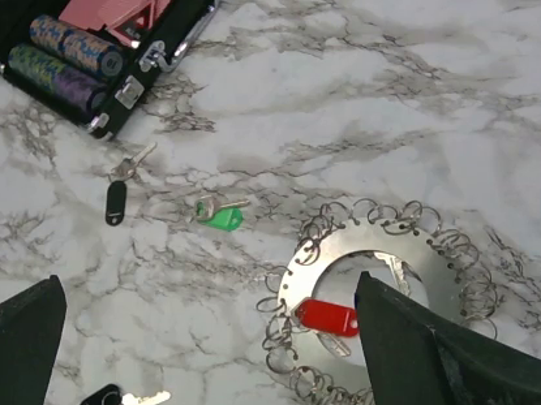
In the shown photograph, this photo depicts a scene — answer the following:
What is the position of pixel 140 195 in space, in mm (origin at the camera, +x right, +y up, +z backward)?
(-130, 6, -501)

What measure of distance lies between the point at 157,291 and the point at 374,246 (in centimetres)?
19.6

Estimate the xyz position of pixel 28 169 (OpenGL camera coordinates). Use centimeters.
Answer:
(-28.3, 3.8, -57.7)

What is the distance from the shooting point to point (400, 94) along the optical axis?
1.451ft

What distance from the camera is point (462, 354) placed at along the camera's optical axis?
8.9cm

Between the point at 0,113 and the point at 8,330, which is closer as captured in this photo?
the point at 8,330

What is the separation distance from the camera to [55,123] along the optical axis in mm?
590

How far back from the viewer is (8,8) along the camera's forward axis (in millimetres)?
616

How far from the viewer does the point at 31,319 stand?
119 millimetres

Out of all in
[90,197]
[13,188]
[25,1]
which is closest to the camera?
[90,197]

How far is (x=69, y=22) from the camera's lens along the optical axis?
1.982 feet

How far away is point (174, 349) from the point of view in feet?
1.398

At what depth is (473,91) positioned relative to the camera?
420 mm

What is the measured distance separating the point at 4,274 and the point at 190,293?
0.236m

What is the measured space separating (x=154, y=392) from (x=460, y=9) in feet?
1.363

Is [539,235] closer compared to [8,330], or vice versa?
[8,330]

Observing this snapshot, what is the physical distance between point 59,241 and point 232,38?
27.8cm
